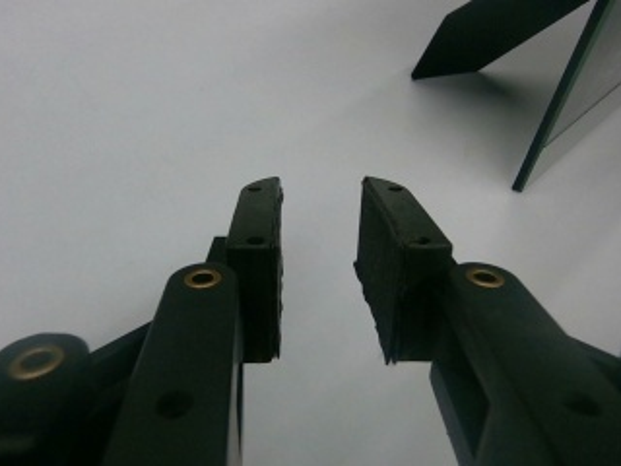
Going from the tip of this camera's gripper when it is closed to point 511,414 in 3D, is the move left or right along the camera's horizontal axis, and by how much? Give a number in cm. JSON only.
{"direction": "right", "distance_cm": 2.5}

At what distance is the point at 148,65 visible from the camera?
24.3 centimetres

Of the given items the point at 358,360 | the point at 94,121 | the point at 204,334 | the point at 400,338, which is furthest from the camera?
the point at 94,121

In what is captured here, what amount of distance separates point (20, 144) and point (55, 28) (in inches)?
3.78

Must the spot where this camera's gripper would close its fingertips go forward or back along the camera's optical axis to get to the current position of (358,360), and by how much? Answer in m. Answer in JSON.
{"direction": "forward", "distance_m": 0.060}

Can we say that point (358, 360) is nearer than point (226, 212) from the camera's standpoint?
Yes

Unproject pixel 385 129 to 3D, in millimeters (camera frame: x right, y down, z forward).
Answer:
(41, -57, 235)

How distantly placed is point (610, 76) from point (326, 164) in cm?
14.7

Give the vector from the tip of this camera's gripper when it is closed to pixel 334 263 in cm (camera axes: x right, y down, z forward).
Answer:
(1.0, 1.8, 8.1)

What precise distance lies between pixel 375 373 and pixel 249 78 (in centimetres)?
17.7

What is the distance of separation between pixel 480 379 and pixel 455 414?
0.012m

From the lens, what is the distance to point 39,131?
20.9 centimetres

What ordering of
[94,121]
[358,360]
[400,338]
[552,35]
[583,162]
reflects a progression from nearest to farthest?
[400,338] < [358,360] < [94,121] < [583,162] < [552,35]

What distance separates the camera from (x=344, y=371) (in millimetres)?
165

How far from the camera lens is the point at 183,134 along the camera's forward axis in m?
0.218

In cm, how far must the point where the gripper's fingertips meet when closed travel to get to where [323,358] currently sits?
8.0

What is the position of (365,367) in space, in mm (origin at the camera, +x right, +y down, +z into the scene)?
(22, 53, 166)

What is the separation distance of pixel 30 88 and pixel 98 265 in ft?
0.402

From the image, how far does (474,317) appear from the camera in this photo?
2.66 inches

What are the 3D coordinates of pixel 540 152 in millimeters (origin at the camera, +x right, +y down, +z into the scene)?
(111, -39, 207)

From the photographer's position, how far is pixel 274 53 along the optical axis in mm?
260

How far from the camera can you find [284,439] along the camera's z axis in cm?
15.0

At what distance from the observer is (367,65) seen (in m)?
0.263

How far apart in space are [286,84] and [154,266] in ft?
0.434

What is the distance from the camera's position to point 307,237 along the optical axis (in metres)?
0.194

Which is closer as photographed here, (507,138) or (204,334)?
(204,334)

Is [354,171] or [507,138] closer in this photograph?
[354,171]
